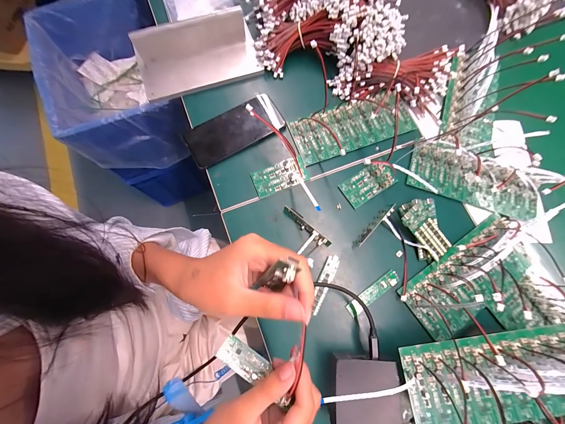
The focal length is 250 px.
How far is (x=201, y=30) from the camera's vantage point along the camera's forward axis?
1.280 feet

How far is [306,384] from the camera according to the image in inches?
7.99

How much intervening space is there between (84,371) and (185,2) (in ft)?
1.882

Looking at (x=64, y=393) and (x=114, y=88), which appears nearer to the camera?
(x=64, y=393)

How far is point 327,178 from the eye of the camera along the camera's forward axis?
0.382 meters

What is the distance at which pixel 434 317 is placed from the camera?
0.326 metres

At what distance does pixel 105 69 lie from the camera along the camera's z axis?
74.4 cm

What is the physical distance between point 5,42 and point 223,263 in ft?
4.537

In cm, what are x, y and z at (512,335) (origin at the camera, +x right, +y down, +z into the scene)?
(25.9, 14.0, 27.7)

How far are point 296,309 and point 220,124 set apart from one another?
1.057 ft

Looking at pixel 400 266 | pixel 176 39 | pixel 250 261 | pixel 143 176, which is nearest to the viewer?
pixel 250 261

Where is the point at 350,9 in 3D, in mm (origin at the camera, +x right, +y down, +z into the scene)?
(101, -302, 366)

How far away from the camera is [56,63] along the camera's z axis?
2.096ft

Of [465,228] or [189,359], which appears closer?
[465,228]

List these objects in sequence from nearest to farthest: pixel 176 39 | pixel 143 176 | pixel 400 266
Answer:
pixel 400 266 → pixel 176 39 → pixel 143 176

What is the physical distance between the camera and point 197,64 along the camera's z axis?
16.55 inches

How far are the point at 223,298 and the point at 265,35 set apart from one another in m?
0.410

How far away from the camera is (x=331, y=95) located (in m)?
0.417

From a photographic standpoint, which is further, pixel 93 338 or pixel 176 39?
pixel 176 39

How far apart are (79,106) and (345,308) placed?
802 millimetres

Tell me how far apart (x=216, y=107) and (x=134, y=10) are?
0.517 meters

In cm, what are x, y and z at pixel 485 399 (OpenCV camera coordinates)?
(21.5, 19.9, 26.1)

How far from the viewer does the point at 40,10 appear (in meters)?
0.604
